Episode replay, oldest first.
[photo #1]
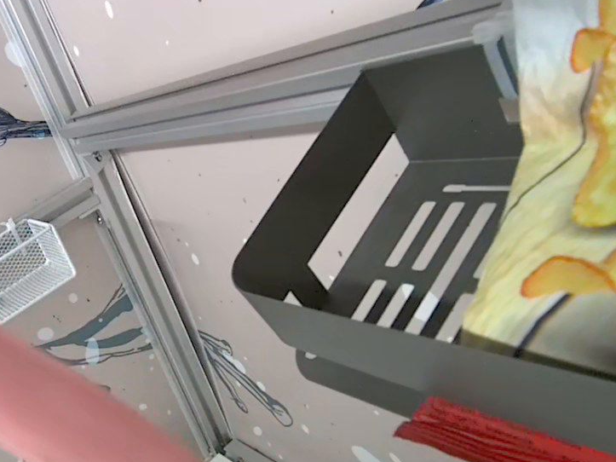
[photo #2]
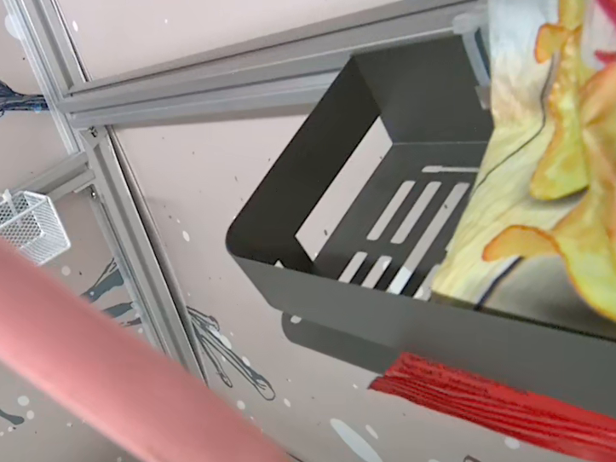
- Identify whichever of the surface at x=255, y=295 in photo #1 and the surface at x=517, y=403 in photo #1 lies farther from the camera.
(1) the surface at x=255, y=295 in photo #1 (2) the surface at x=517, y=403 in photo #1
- (1)
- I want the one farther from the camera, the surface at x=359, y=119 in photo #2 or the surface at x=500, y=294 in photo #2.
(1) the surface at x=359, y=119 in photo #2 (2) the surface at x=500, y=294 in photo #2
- (1)
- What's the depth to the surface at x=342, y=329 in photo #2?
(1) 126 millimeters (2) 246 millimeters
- (2)
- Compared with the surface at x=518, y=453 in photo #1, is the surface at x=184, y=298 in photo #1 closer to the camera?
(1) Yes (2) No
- (2)
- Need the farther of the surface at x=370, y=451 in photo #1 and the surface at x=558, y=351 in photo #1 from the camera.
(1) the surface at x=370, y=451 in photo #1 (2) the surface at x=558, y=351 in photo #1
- (1)
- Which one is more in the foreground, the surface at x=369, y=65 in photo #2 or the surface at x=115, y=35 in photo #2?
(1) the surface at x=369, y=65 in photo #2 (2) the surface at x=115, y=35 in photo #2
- (1)
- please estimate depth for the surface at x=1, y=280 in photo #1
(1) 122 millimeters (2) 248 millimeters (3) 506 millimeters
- (3)
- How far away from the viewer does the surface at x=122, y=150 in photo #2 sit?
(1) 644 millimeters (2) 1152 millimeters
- (1)
